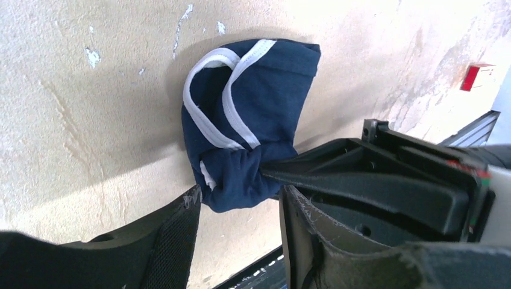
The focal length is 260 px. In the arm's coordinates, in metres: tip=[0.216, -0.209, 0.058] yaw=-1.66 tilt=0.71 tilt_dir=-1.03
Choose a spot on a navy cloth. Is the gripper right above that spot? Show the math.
Navy cloth: at (270, 87)
Spot straight below the gripper: (228, 175)
Gap right in the picture ≈ 0.045 m
Gap up in the picture ≈ 0.047 m
Picture right, in the arm's axes = (cos(yaw), sin(yaw)) = (cos(-1.66), sin(-1.66)) = (-0.089, -0.996)
Picture up, in the arm's axes = (-sin(yaw), cos(yaw)) = (0.996, -0.089)
Move = gap right * picture right + gap up * picture up = 0.045 * (-0.089, -0.996) + 0.047 * (0.996, -0.089) = (0.043, -0.049) m
New position = tip + move = (0.216, -0.209) + (0.043, -0.049) = (0.259, -0.258) m
Length of the move = sqrt(0.043^2 + (-0.049)^2) = 0.065 m
Lined up (within 0.02 m)? 0.065 >= 0.02, so no
